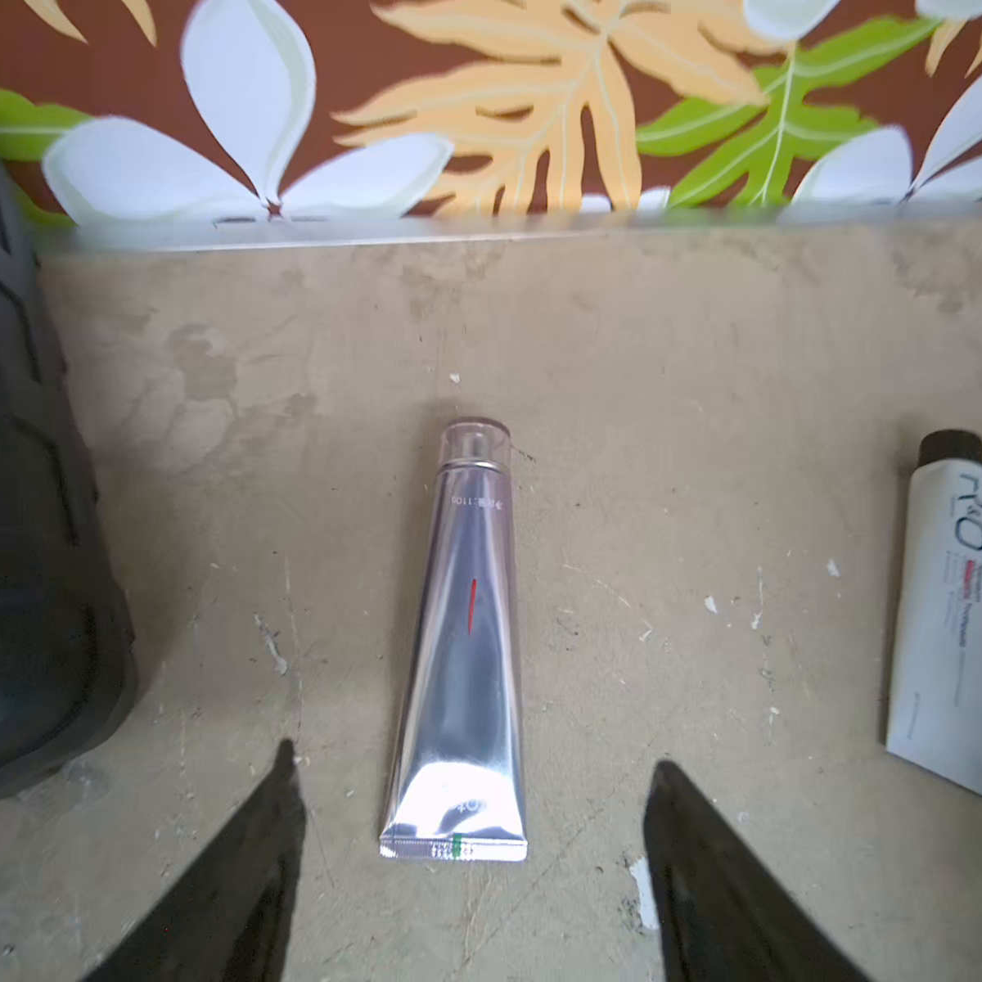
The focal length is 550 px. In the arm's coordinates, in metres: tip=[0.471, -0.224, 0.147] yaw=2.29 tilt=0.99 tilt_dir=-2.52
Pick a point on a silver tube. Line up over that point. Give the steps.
Silver tube: at (460, 645)
Where the gripper would land: (432, 804)
Gap right in the image ~ 0.008 m
Gap up in the image ~ 0.052 m
Image right, in the arm's axes = (cos(yaw), sin(yaw)) = (cos(2.29), sin(2.29)) = (-0.659, 0.752)
Image up, in the arm's axes = (-sin(yaw), cos(yaw)) = (-0.752, -0.659)
Move = gap right * image right + gap up * image up = 0.008 * (-0.659, 0.752) + 0.052 * (-0.752, -0.659) = (-0.044, -0.028) m
Target = tip + move = (0.471, -0.224) + (-0.044, -0.028) = (0.427, -0.252) m
Length of the move = sqrt((-0.044)**2 + (-0.028)**2) = 0.052 m
Lined up to begin with (within 0.02 m)? 0.052 >= 0.02, so no
